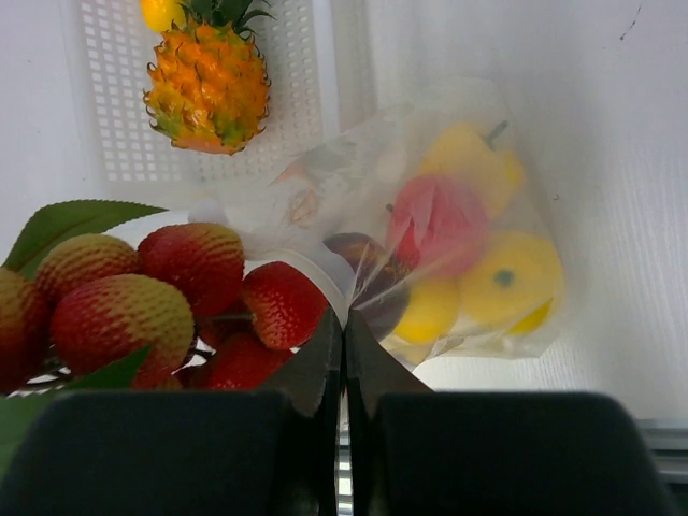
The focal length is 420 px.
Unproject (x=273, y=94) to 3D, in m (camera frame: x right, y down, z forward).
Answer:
(-0.075, -0.169, 0.420)

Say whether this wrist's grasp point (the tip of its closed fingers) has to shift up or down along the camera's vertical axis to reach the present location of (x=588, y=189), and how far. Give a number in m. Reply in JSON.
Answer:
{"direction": "up", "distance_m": 0.077}

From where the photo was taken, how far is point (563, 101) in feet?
1.071

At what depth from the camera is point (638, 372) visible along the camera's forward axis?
1.093ft

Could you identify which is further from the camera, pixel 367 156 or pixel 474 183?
pixel 367 156

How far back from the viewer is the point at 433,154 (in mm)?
354

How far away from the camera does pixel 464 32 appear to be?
34.7 centimetres

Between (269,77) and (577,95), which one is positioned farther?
(269,77)

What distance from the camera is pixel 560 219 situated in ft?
1.114

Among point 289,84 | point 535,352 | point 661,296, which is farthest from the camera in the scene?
point 289,84

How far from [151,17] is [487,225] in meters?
0.382

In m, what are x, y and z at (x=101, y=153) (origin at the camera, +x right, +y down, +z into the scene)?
(-0.241, -0.107, 0.408)

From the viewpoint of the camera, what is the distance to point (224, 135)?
354 millimetres

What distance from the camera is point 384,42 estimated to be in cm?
37.3

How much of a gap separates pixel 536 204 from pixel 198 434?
1.177ft

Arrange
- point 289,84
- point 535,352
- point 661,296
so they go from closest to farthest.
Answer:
point 661,296
point 535,352
point 289,84

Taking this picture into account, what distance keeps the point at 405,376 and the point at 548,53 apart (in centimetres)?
33.6

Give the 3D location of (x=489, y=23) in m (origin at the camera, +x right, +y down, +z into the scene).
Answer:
(0.115, -0.195, 0.339)

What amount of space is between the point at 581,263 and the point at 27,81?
71.6 cm

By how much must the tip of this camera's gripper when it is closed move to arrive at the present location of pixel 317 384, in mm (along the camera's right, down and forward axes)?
(-4, 4, -67)

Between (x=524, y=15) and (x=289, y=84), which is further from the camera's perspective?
(x=289, y=84)

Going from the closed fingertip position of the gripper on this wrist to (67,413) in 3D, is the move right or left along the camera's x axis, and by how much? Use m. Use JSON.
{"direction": "left", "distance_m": 0.021}

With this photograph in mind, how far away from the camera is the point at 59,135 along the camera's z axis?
1.837 ft

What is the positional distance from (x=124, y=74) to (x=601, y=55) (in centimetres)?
43.2

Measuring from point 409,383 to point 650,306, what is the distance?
328mm

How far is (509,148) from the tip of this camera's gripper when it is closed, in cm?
26.2

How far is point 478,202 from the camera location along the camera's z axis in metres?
0.335
